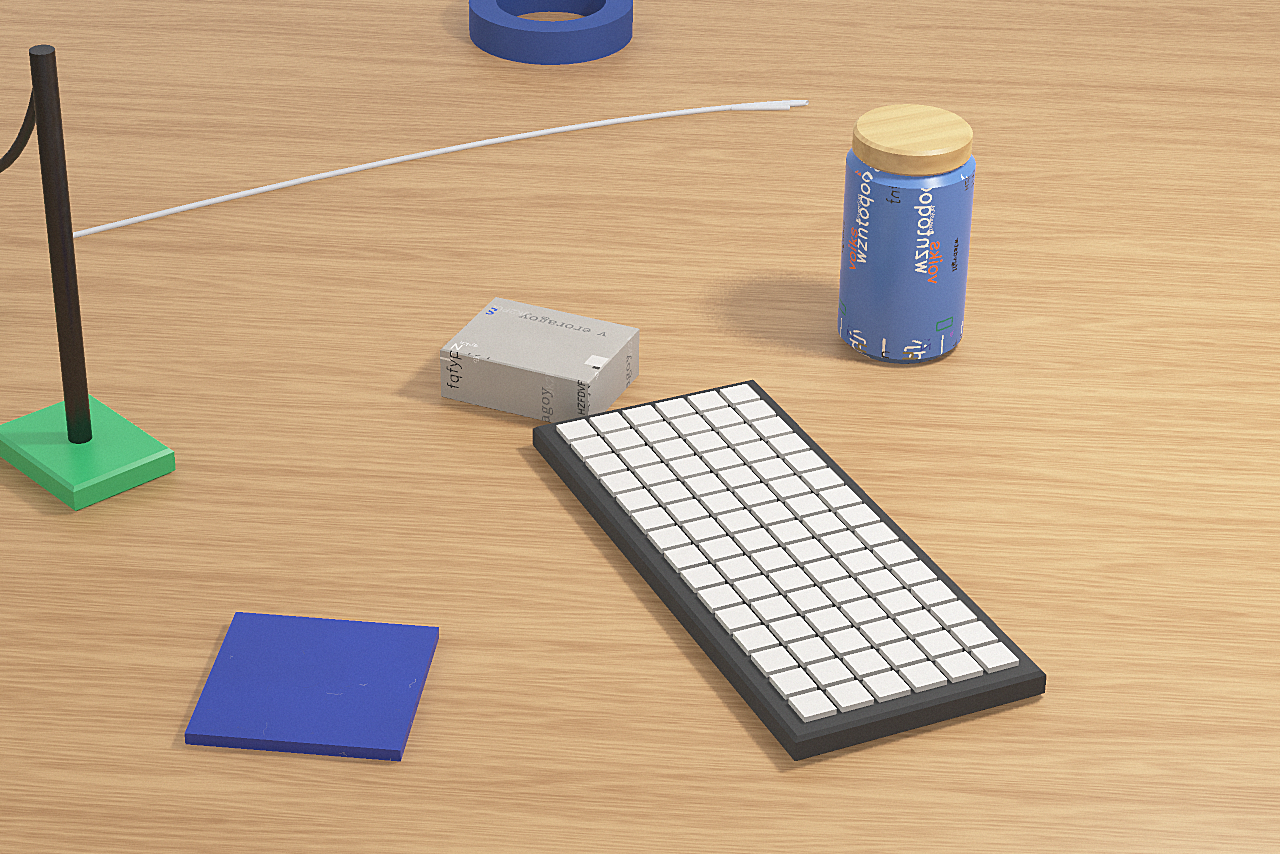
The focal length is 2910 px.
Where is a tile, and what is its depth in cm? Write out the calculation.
Position in the image: (314, 686)
Edges: (208, 677), (421, 694)
Apparent size = √((421 - 208)² + (694 - 677)²) = 214 px
Real size ≈ 9.9 cm
Depth = focal length × real size / apparent size = 2910 × 9.9 / 214 = 134.6 cm
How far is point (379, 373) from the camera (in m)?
1.60
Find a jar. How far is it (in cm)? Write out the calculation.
Position in the image: (906, 233)
Edges: (896, 362), (915, 104)
Apparent size = √((915 - 896)² + (362 - 104)²) = 259 px
Real size ≈ 14.2 cm
Depth = focal length × real size / apparent size = 2910 × 14.2 / 259 = 159.5 cm
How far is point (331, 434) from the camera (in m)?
1.54
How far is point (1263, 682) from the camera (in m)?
1.36
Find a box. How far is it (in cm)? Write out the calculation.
Position in the image: (539, 362)
Edges: (447, 343), (630, 383)
Apparent size = √((630 - 447)² + (383 - 343)²) = 187 px
Real size ≈ 10.2 cm
Depth = focal length × real size / apparent size = 2910 × 10.2 / 187 = 158.7 cm
